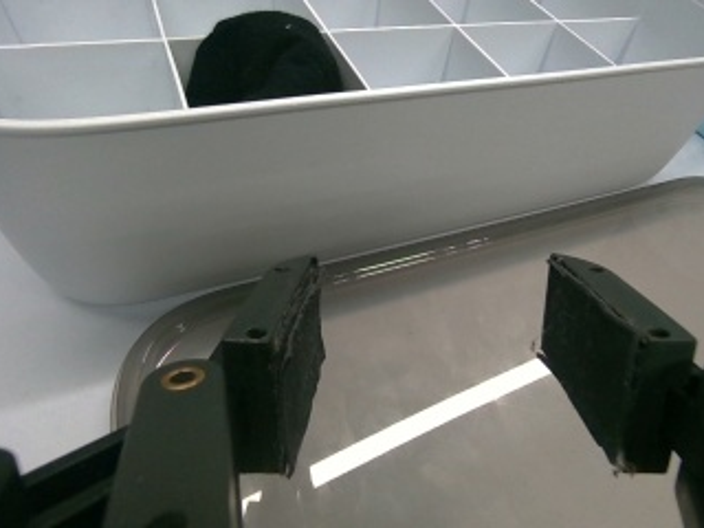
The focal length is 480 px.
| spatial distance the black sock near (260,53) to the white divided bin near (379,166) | 5.7 cm |
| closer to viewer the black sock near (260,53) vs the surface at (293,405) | the surface at (293,405) |
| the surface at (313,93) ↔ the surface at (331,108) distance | 3.6 cm |
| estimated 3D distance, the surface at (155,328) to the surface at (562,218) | 17.7 cm |
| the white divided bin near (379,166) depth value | 15.1 cm |
